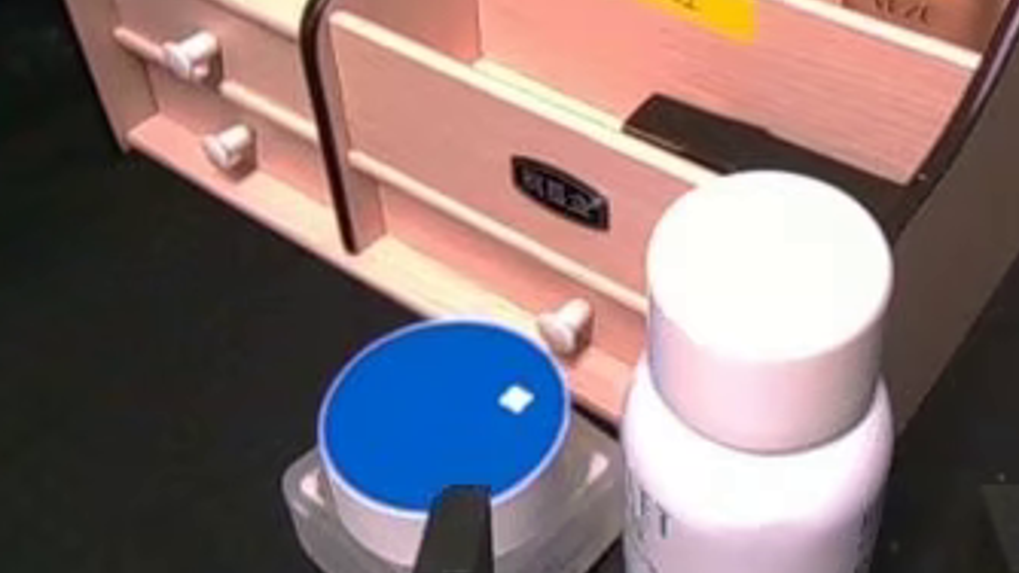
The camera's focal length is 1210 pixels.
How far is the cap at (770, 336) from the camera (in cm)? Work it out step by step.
Real size ≈ 4.0 cm
Opposite edges: (770, 172), (770, 449)
Size in the image = 449 - 172 = 277 px
Distance = focal length * real size / size in the image = 1210 * 4.0 / 277 = 17.5 cm
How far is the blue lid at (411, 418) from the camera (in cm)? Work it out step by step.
Real size ≈ 5.2 cm
Opposite edges: (321, 434), (565, 393)
Size in the image = sqrt((565 - 321)^2 + (434 - 393)^2) = 247 px
Distance = focal length * real size / size in the image = 1210 * 5.2 / 247 = 25.5 cm
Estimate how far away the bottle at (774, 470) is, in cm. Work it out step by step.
Real size ≈ 3.9 cm
Opposite edges: (626, 470), (886, 470)
Size in the image = 886 - 626 = 260 px
Distance = focal length * real size / size in the image = 1210 * 3.9 / 260 = 18.1 cm
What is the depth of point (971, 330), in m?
0.351
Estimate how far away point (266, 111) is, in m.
0.360
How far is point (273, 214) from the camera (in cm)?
38.2
